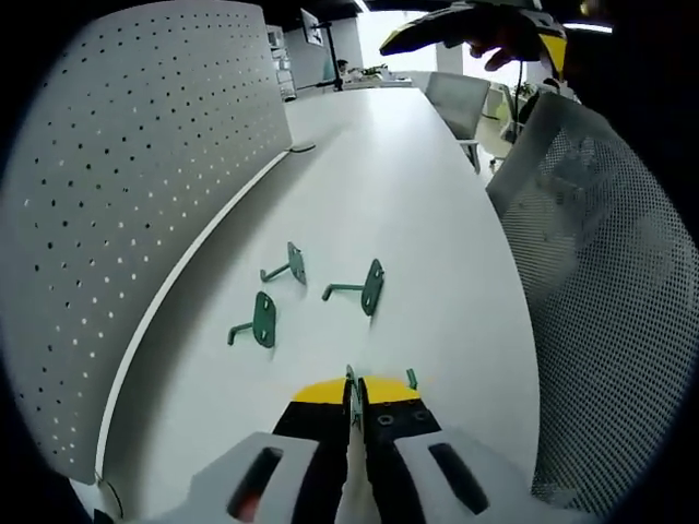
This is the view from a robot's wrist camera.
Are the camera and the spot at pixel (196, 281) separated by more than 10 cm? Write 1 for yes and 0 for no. 1
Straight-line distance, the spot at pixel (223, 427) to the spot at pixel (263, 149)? around 42.1 cm
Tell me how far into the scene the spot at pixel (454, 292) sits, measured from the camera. around 17.1 cm
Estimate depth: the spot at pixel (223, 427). around 11.6 cm
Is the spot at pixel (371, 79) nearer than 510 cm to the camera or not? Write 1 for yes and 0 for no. 1
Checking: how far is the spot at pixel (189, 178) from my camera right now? around 22.4 cm
